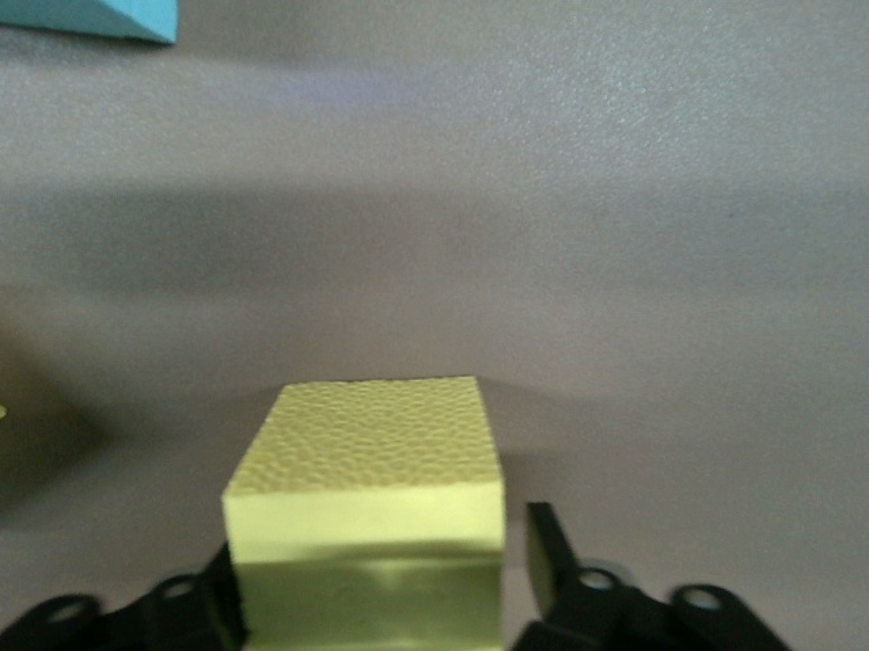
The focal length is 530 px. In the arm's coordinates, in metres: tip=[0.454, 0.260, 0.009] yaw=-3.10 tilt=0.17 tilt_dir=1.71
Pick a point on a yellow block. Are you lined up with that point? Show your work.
Yellow block: pixel (363, 541)
Going straight down, the gripper lands at: (402, 518)
Gap right in the image ≈ -0.006 m
Gap up in the image ≈ 0.028 m, ignoring height (the point only appears below the landing spot because of the viewpoint)
Image right, in the arm's axes = (cos(yaw), sin(yaw)) = (cos(-3.10), sin(-3.10)) = (-0.999, -0.042)
Image up, in the arm's axes = (-sin(yaw), cos(yaw)) = (0.042, -0.999)
Move = gap right × image right + gap up × image up = -0.006 × (-0.999, -0.042) + 0.028 × (0.042, -0.999) = (0.007, -0.028) m
New position = tip + move = (0.454, 0.260) + (0.007, -0.028) = (0.461, 0.232) m
Distance to move = √(0.007² + (-0.028)²) = 0.029 m
Lined up (within 0.02 m)? 0.029 ≥ 0.02, so no
